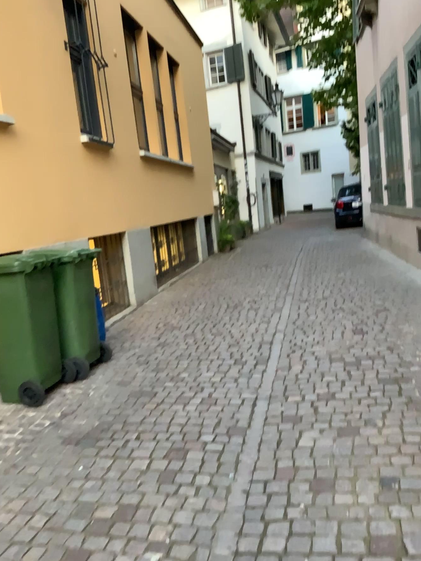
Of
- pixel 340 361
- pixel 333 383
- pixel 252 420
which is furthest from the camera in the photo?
pixel 340 361

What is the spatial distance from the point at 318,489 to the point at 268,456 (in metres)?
0.41

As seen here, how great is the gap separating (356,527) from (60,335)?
2.61 meters

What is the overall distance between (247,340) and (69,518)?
2.73 meters

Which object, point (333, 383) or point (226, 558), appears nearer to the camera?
point (226, 558)

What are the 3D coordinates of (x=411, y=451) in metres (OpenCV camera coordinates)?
(0.98, 0.83, 2.45)

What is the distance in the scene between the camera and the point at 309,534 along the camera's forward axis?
1.98 metres

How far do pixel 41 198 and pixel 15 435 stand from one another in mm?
2257

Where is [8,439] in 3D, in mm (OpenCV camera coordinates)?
(-1209, 955, 3032)

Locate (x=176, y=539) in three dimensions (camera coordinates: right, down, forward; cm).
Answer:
(-14, 106, 206)

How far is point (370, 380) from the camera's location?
3404 millimetres

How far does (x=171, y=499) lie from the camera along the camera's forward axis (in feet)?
7.67

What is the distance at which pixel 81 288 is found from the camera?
4092 mm

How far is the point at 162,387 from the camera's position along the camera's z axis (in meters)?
3.72

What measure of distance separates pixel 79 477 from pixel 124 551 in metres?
0.65

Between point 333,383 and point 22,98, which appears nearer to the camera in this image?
point 333,383

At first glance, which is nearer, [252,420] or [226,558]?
[226,558]

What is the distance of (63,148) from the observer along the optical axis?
16.3 feet

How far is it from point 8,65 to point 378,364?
388 centimetres

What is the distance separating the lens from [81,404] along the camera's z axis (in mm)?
3503

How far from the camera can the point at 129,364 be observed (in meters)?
4.33

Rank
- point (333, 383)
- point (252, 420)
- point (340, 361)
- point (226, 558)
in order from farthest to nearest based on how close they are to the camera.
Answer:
1. point (340, 361)
2. point (333, 383)
3. point (252, 420)
4. point (226, 558)

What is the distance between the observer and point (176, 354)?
177 inches
